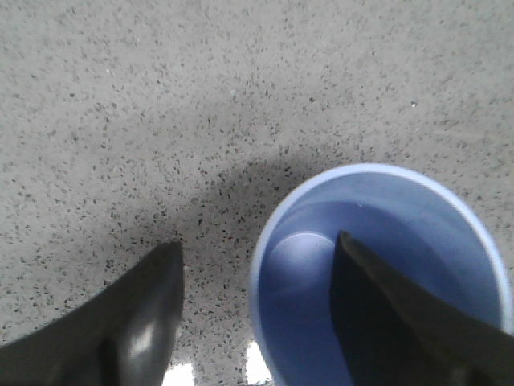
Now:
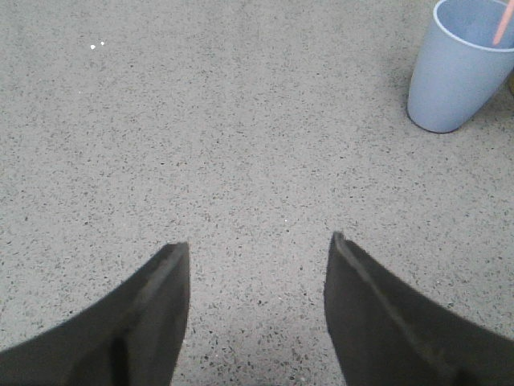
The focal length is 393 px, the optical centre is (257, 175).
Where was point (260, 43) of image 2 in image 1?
[205, 23]
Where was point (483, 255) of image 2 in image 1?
out of view
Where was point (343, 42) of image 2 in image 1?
[358, 13]
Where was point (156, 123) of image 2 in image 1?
[18, 248]
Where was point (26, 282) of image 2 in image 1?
out of view
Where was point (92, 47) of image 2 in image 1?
out of view
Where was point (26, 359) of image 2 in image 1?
on the gripper
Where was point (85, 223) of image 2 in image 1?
out of view
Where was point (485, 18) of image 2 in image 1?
out of view
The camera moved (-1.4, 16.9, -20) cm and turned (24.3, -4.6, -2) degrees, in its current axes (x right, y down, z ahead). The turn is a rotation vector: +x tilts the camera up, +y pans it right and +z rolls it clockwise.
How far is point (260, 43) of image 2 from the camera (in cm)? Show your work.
Match in image 1: (205, 23)
Lens distortion: small
With the camera's turn undone = (205, 23) rotated by (-24.3, 4.6, 2) degrees = (242, 196)
Shift in y = 196 - 43 = 153 px
Pixels from centre = 196 - 175 = 21 px
Depth = (focal length × move down - pixels from centre × move ahead) / shift = (393 × 16.9 - 21 × (-20)) / 153 = (6641.7 - (-420)) / 153 = 7061.7 / 153 = 46.2 cm
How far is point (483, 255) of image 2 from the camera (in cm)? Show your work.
Match in image 1: out of view, so can't triangulate
Depth by eye ≈ 31.0 cm
